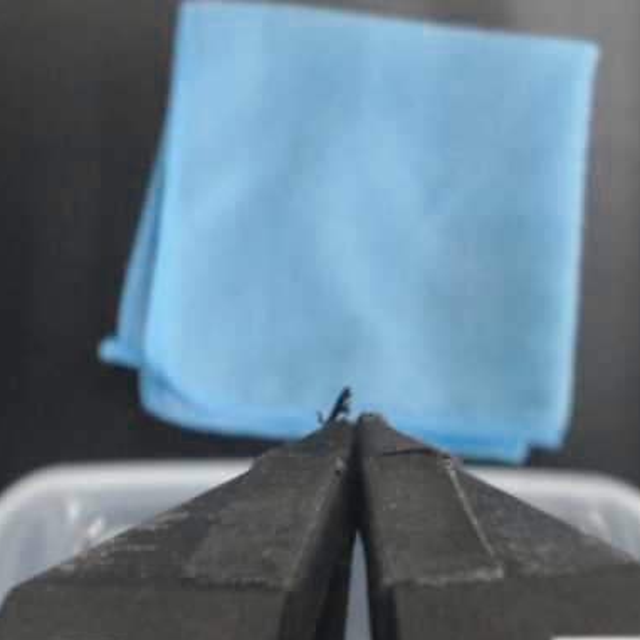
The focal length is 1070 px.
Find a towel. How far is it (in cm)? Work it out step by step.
Location: (365, 220)
Edge pixels: (144, 207), (580, 252)
Size in the image = sqrt((580 - 144)^2 + (252 - 207)^2) = 438 px
True size: about 15.0 cm
Depth = focal length * true size / size in the image = 1070 * 15.0 / 438 = 36.6 cm
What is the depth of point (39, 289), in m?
0.359
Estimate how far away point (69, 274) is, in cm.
36.0
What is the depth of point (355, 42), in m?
0.367
